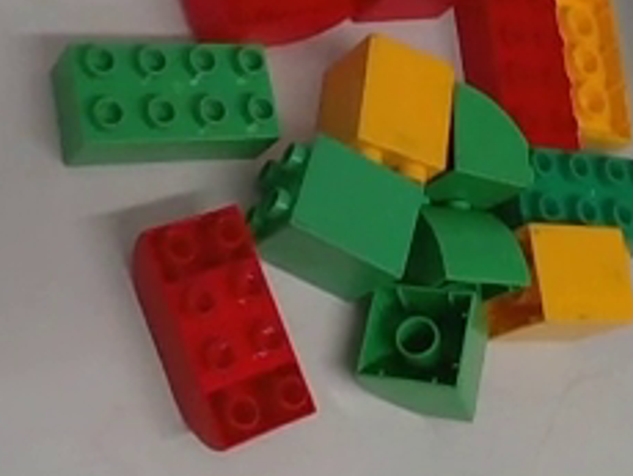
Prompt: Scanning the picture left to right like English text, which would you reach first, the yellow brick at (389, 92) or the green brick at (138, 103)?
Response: the green brick

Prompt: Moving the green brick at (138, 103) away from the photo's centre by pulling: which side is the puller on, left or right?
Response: left

